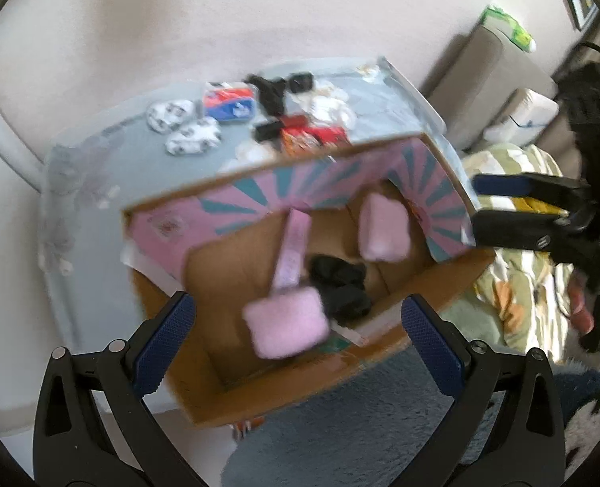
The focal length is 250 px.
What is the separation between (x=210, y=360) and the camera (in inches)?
9.01

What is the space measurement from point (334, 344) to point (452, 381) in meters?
0.166

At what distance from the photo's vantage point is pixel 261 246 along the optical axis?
27.7cm

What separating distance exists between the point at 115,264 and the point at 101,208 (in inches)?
3.43

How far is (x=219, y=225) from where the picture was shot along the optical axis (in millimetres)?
249

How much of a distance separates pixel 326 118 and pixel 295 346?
0.324 metres

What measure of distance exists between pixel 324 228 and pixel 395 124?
26.0 cm

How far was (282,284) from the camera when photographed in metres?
0.257

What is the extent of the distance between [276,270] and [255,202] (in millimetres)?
75

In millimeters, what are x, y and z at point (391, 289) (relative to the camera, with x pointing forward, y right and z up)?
(286, 113, -56)

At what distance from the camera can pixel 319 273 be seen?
26.6 cm

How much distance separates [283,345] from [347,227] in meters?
0.161

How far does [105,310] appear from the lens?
226 millimetres

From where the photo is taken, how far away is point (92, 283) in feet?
0.753

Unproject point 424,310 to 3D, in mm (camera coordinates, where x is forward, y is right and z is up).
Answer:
(92, 53, -28)

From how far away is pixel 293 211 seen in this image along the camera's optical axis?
0.280 metres

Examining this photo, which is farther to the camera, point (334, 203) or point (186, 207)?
point (334, 203)

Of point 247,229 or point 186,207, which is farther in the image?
point 247,229

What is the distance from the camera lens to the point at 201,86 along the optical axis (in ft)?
1.002

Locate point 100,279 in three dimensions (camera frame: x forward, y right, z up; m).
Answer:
(0.235, -0.255, -0.046)
